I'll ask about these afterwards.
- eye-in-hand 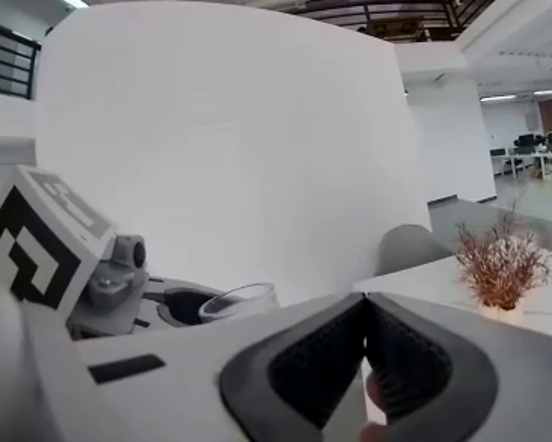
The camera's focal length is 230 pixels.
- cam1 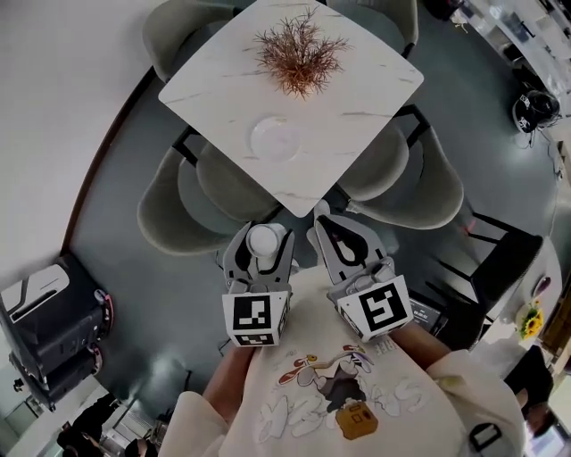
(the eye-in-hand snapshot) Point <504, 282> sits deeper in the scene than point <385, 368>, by 19 centimeters.
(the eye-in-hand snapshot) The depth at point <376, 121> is 133 centimeters.
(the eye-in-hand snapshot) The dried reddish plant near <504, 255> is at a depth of 29 centimeters.
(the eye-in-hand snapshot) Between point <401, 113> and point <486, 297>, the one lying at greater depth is point <401, 113>.
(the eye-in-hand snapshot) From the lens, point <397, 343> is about 8 centimeters away.
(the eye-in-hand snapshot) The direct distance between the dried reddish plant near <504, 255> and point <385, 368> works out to 42 centimeters.
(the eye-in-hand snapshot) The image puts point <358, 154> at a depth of 137 centimeters.
